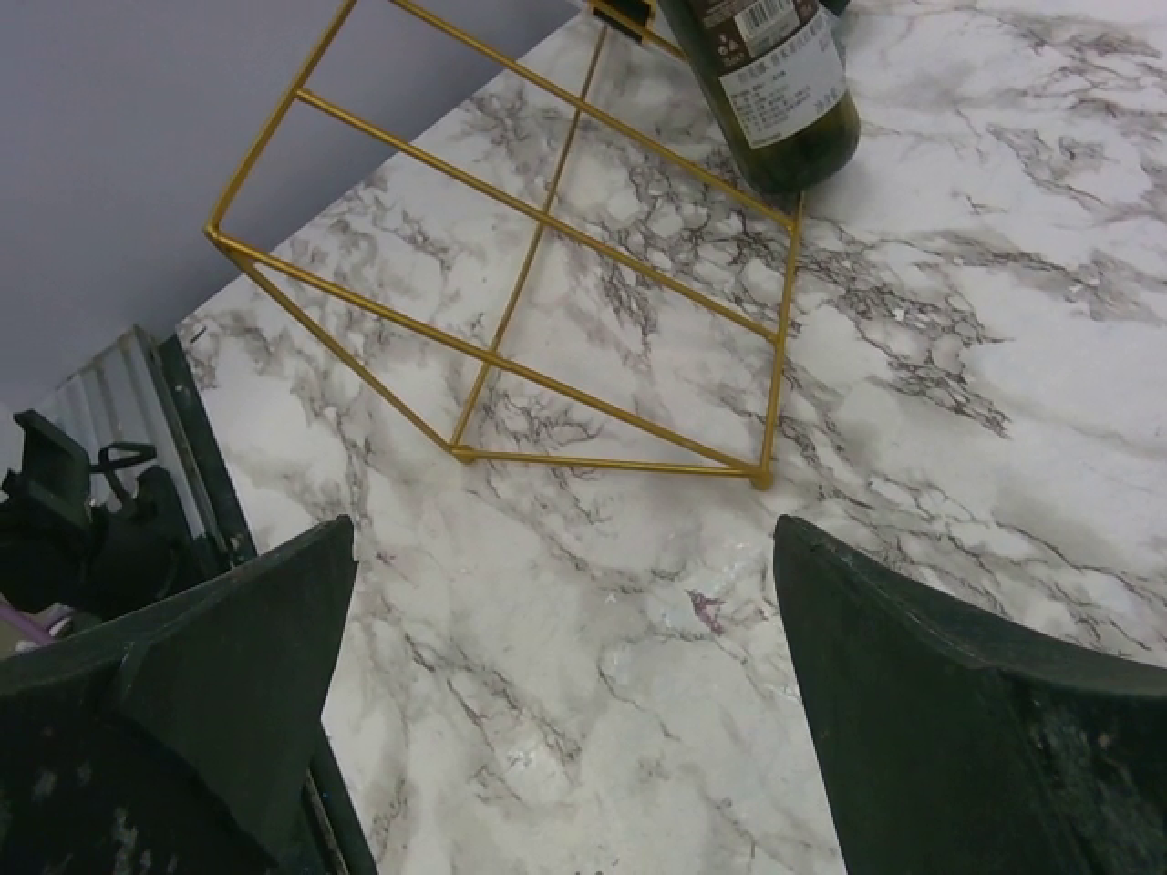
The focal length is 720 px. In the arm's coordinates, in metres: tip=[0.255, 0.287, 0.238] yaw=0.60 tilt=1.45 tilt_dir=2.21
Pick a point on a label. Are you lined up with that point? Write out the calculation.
Label: at (795, 82)
Spot straight below the gripper: (734, 733)
Error right in the picture: about 0.089 m
Error up in the picture: about 0.303 m
Picture right, in the arm's axes = (cos(yaw), sin(yaw)) = (cos(0.60), sin(0.60)) = (0.825, 0.565)
Picture up, in the arm's axes = (-sin(yaw), cos(yaw)) = (-0.565, 0.825)
Move = error right * picture right + error up * picture up = 0.089 * (0.825, 0.565) + 0.303 * (-0.565, 0.825) = (-0.098, 0.300) m
New position = tip + move = (0.255, 0.287) + (-0.098, 0.300) = (0.157, 0.587) m
Length of the move = sqrt((-0.098)^2 + 0.300^2) = 0.316 m
Lined up (within 0.02 m)? 0.316 >= 0.02, so no
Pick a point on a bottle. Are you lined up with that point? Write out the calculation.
Bottle: at (763, 55)
Spot straight below the gripper: (734, 733)
Error right in the picture: about 0.074 m
Error up in the picture: about 0.304 m
Picture right, in the arm's axes = (cos(yaw), sin(yaw)) = (cos(0.60), sin(0.60)) = (0.825, 0.565)
Picture up, in the arm's axes = (-sin(yaw), cos(yaw)) = (-0.565, 0.825)
Move = error right * picture right + error up * picture up = 0.074 * (0.825, 0.565) + 0.304 * (-0.565, 0.825) = (-0.111, 0.293) m
New position = tip + move = (0.255, 0.287) + (-0.111, 0.293) = (0.144, 0.580) m
Length of the move = sqrt((-0.111)^2 + 0.293^2) = 0.313 m
Lined up (within 0.02 m)? 0.313 >= 0.02, so no
